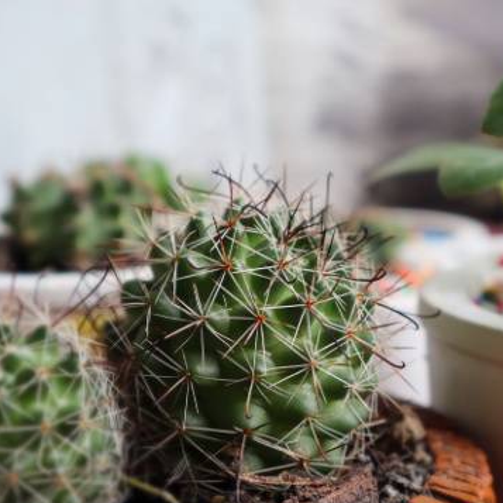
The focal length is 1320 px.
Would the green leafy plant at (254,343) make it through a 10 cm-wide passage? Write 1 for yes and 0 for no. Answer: 1
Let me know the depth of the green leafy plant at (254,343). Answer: Depth: 28.3 cm.
